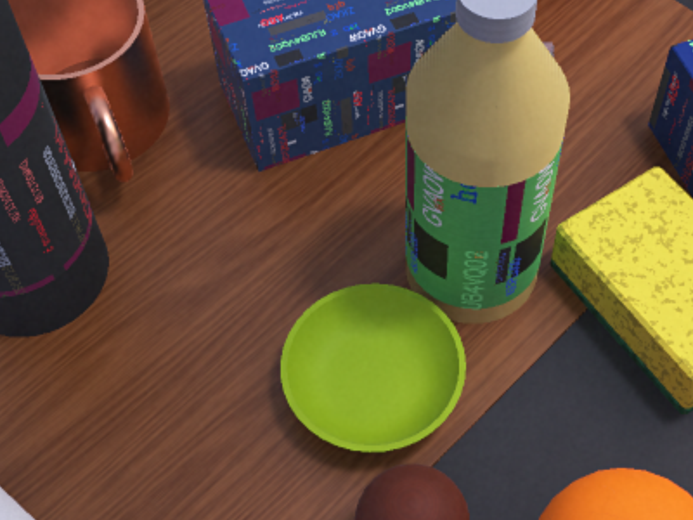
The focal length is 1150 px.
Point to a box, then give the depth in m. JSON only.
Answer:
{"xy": [328, 44], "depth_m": 0.566}

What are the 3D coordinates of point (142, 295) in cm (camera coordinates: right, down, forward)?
(-10.2, 1.8, 58.5)

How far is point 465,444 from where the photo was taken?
539mm

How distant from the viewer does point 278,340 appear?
569 millimetres

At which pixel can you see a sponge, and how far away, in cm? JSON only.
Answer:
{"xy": [673, 288], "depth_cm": 53.3}

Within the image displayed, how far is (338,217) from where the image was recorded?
1.985 feet

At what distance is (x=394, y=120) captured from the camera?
2.065ft

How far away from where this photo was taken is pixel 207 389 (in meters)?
0.557

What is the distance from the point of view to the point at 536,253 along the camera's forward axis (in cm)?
53.9

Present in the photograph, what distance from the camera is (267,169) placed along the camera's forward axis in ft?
2.040

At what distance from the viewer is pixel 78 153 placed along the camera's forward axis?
613mm
